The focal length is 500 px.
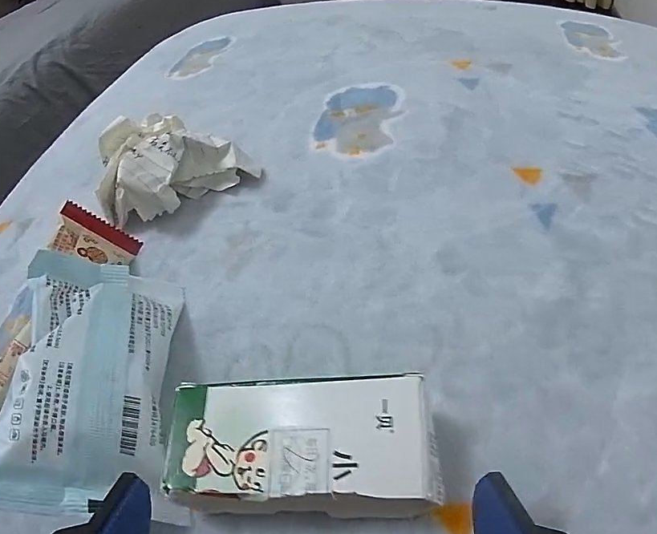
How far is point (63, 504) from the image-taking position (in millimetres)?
123

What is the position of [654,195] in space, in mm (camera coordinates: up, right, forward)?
(46, 169, 218)

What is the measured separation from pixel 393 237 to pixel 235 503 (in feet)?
0.438

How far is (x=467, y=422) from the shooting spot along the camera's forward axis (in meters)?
0.158

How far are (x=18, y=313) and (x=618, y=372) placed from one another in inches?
11.61

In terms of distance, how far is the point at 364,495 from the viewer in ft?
0.404

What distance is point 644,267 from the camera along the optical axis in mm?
189

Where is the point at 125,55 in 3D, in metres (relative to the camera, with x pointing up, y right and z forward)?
(0.378, -0.336, 0.744)

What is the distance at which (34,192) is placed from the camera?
0.326 meters

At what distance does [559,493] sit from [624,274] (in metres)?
0.103

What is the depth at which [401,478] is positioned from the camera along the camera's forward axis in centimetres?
12.4

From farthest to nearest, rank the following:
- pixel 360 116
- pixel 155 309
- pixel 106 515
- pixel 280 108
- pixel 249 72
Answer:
pixel 249 72, pixel 280 108, pixel 360 116, pixel 155 309, pixel 106 515

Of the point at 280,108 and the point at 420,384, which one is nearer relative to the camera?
the point at 420,384

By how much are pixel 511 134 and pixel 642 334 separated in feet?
0.459

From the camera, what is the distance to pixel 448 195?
0.235 m

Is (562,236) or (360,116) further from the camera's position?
(360,116)

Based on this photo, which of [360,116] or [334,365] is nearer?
[334,365]

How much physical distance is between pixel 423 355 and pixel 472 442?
38 millimetres

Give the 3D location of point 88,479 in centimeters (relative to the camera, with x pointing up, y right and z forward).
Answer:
(-6.3, -7.5, 13.0)

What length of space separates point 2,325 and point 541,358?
0.272m

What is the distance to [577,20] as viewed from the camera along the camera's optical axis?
38.2 cm

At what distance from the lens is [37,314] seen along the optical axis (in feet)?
0.510

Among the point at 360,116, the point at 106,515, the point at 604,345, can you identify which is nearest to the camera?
the point at 106,515
